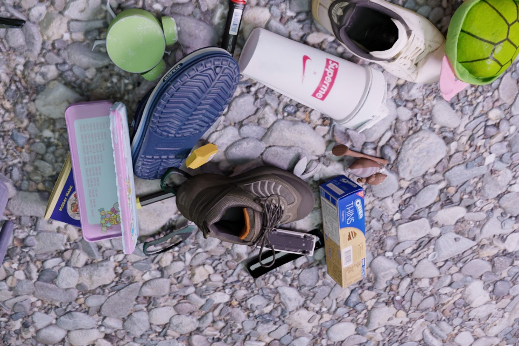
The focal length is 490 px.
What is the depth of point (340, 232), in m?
0.842
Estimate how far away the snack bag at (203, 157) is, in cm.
75.3
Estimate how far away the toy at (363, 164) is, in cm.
81.8
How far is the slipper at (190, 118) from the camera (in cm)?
70.5
